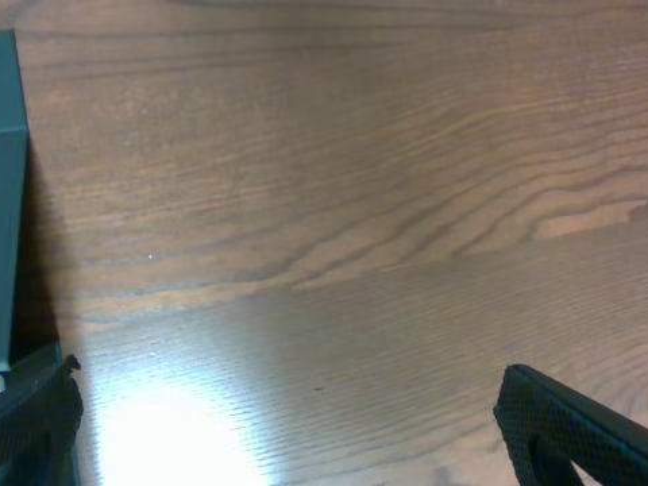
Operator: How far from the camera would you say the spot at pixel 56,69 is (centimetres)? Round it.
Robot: approx. 32 centimetres
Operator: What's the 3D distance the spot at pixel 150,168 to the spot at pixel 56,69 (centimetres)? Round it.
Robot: approx. 11 centimetres
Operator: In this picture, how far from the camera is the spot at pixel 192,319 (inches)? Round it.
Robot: approx. 14 inches
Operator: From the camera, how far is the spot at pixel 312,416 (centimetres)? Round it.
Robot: approx. 37 centimetres
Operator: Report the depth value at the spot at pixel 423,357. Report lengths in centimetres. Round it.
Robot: approx. 39 centimetres
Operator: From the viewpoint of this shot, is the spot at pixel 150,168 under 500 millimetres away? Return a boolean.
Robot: true
